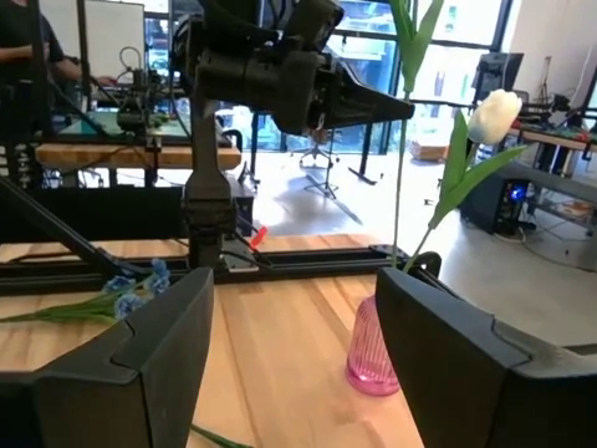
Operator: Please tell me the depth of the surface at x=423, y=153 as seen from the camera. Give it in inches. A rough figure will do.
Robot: 201 inches
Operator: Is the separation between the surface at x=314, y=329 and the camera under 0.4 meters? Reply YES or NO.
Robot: NO
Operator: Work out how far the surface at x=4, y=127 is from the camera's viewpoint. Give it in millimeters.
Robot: 1470 millimeters
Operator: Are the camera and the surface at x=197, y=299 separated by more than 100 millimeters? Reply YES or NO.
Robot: NO
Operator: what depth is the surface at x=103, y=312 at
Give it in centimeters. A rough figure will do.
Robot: 52 centimeters
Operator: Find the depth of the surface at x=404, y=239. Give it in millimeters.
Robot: 3031 millimeters
